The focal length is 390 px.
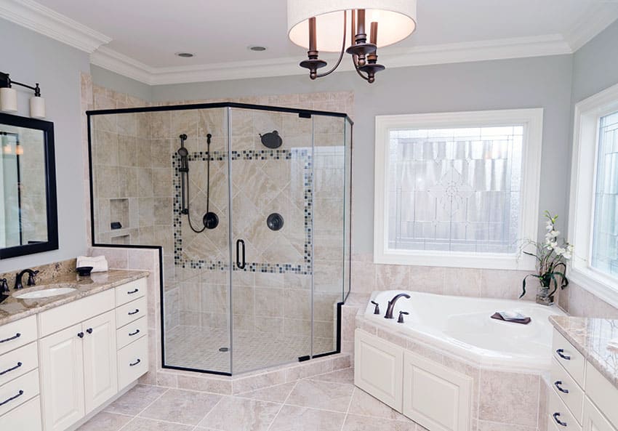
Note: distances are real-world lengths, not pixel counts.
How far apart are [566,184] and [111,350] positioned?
386 cm

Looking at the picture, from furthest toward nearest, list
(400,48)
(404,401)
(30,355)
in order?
(400,48), (404,401), (30,355)

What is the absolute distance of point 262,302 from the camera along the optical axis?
394cm

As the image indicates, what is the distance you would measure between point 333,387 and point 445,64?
2.98 metres

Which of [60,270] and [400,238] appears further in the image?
[400,238]

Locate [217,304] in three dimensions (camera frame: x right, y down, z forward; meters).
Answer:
(-0.87, 0.85, 3.69)

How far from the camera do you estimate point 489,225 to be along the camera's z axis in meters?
3.59

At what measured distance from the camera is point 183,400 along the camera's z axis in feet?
9.74

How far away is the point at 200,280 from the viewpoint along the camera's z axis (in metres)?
3.72

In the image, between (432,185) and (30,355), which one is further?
(432,185)

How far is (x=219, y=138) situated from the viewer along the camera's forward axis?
334 cm

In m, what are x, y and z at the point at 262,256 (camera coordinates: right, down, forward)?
(-0.47, 0.41, 3.93)

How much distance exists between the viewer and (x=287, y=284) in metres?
3.92

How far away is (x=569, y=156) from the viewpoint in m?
3.31

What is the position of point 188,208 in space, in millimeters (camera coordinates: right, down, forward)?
(-1122, -68, 3629)

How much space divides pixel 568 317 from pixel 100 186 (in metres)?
3.51

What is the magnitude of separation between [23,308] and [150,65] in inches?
108

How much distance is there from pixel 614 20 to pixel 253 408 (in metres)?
3.66

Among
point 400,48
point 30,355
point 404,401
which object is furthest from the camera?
point 400,48

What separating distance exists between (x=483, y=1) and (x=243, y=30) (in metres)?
1.77

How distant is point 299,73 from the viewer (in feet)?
12.7

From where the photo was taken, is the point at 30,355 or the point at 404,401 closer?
the point at 30,355

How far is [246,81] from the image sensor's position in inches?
159
